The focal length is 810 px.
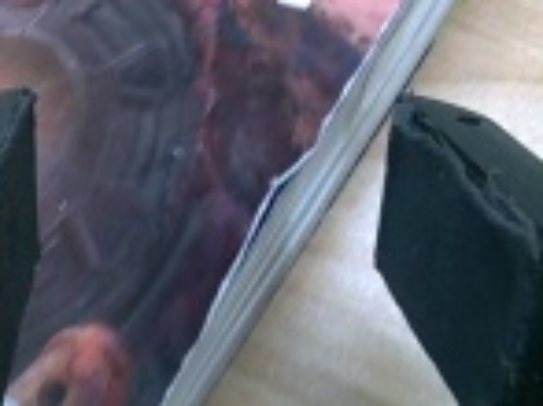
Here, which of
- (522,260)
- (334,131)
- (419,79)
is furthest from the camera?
(419,79)

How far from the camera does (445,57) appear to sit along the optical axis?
0.153 metres

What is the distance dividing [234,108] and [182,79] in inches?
0.50

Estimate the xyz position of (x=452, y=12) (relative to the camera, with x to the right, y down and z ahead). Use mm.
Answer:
(34, -36, 156)

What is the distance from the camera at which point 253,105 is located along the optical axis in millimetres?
132

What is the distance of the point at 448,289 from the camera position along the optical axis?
93 millimetres

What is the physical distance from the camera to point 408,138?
9.8cm

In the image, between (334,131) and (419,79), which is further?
(419,79)

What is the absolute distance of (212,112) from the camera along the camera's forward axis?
0.134 metres

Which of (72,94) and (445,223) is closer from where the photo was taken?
(445,223)

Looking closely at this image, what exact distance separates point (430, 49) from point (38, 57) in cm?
7.4

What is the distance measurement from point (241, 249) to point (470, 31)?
6.5 cm

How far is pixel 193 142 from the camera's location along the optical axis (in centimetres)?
13.3

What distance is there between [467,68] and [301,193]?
45 mm

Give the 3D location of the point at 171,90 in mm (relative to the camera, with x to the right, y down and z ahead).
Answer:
(-18, -20, 138)

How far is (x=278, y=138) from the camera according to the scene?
0.127 m

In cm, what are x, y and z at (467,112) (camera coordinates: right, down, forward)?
(2.3, -1.1, 9.9)

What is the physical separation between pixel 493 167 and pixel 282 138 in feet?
0.149

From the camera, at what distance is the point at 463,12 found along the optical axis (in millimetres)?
156

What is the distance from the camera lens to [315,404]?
0.129 meters

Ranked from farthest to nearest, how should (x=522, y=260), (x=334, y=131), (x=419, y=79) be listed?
(x=419, y=79) > (x=334, y=131) > (x=522, y=260)

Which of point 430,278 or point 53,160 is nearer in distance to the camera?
point 430,278
